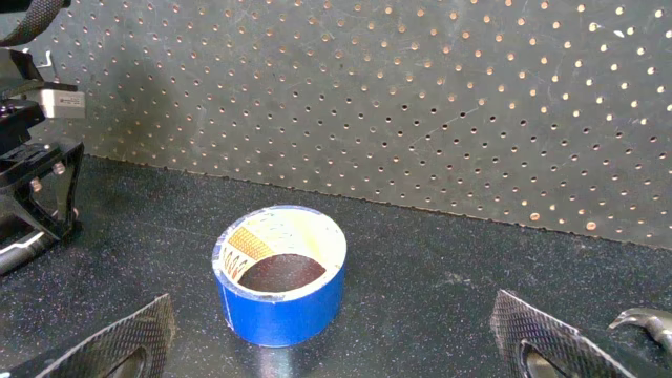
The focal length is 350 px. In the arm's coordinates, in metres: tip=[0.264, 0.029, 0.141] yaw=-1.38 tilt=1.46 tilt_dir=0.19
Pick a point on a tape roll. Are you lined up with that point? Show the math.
Tape roll: pixel (280, 275)
Where the gripper would land if lowered vertically: below the image
Offset right in the image ~ -0.038 m
Offset up in the image ~ 0.121 m
Image right, in the arm's axes = (cos(yaw), sin(yaw)) = (cos(-1.38), sin(-1.38)) = (0.190, -0.982)
Image up, in the arm's axes = (-sin(yaw), cos(yaw)) = (0.982, 0.190)
Move = offset right * image right + offset up * image up = -0.038 * (0.190, -0.982) + 0.121 * (0.982, 0.190) = (0.112, 0.060) m
Goal = tip + move = (0.264, 0.029) + (0.112, 0.060) = (0.376, 0.089) m
Length of the move = sqrt(0.112**2 + 0.060**2) = 0.127 m
Lined up (within 0.02 m)? 0.127 >= 0.02, so no
